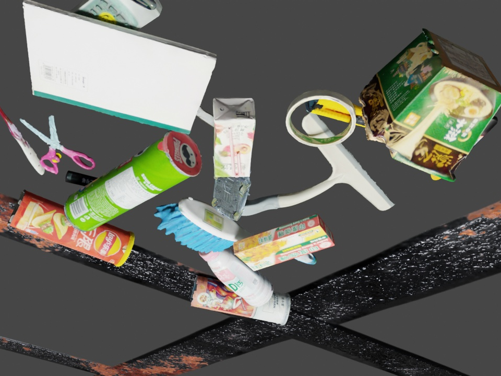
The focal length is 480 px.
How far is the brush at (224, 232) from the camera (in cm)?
86.6
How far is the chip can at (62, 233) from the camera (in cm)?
88.4
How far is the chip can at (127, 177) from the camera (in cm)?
72.0
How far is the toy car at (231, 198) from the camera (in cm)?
74.5
